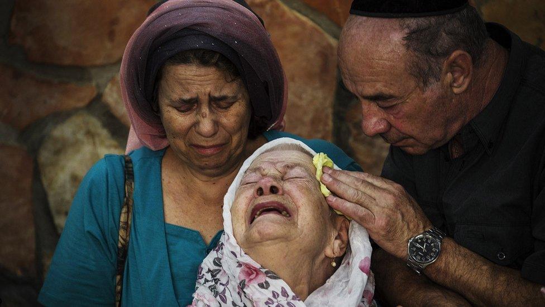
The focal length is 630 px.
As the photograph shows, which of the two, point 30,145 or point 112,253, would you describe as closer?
point 112,253

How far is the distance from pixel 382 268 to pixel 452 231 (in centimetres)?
39

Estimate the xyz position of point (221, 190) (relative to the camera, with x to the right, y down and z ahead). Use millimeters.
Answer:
(-256, 189, 3189)

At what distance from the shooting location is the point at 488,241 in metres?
2.71

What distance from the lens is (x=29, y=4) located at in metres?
3.70

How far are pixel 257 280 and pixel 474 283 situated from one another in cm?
91

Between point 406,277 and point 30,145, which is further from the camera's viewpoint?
point 30,145

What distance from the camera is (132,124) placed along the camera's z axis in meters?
3.17

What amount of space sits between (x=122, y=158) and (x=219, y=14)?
34.4 inches

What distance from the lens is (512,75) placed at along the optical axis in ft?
8.87

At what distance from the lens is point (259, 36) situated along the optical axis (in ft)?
9.54

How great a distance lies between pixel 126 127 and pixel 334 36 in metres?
1.42

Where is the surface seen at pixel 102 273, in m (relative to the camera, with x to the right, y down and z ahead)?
(-0.78, 0.55, 2.90)

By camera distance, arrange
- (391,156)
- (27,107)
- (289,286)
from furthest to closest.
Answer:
(27,107), (391,156), (289,286)

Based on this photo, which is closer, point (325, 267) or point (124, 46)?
point (325, 267)

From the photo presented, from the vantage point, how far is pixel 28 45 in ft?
12.3

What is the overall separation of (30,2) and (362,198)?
2.34 meters

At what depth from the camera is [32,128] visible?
152 inches

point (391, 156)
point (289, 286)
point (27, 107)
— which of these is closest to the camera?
point (289, 286)

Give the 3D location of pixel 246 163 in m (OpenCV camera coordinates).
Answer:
(-0.12, 0.04, 2.96)

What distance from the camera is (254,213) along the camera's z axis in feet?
8.70

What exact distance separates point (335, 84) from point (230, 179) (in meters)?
1.06

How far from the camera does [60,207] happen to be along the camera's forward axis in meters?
4.00
